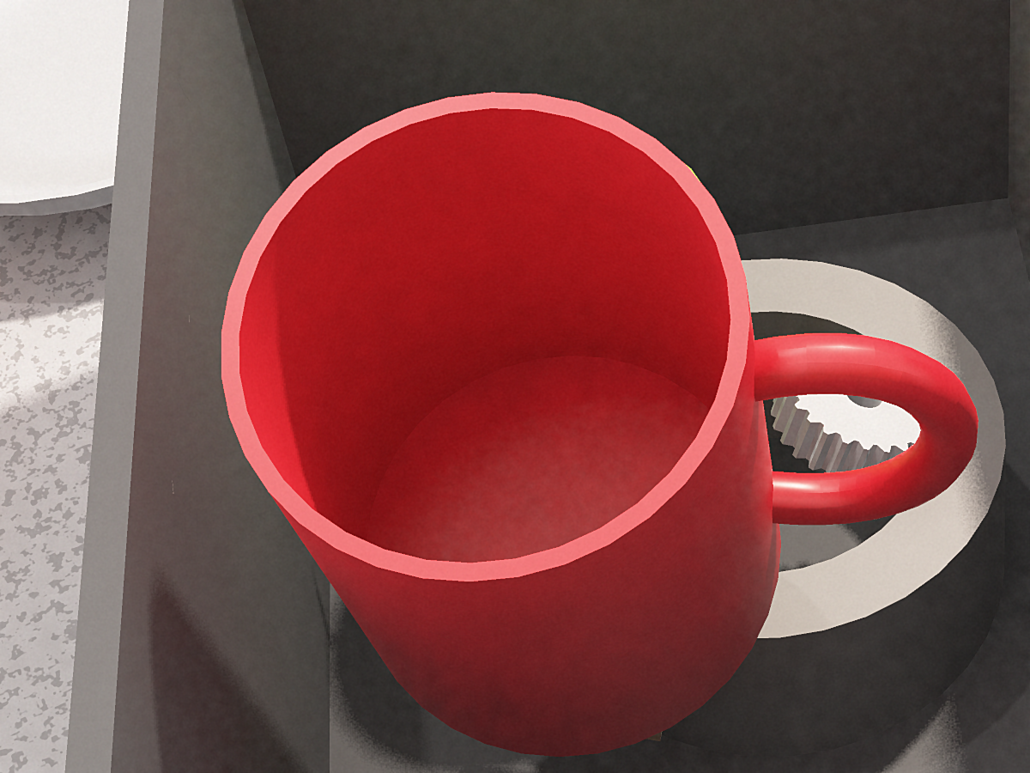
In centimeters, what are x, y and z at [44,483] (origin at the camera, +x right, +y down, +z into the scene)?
(-12.4, 2.5, 64.4)

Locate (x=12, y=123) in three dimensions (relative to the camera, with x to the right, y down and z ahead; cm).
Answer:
(-15.1, -7.9, 73.2)

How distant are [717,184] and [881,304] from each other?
3.38 inches

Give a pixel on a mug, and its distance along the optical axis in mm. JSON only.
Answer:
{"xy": [536, 406], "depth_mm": 496}

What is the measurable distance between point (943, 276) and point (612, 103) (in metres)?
0.100

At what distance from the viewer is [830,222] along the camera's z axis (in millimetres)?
659

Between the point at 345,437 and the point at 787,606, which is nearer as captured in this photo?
the point at 345,437

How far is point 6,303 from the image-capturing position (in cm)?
68.9

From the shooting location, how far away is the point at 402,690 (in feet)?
1.909

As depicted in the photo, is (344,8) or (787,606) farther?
(344,8)

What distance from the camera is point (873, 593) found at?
522 mm

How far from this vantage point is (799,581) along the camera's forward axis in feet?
1.729

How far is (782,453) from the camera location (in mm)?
611

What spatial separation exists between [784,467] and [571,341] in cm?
13.2

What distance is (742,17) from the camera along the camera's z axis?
23.70 inches

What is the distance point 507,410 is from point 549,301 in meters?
0.031

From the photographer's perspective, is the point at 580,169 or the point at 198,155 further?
the point at 198,155

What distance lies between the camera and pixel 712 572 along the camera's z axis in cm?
41.7
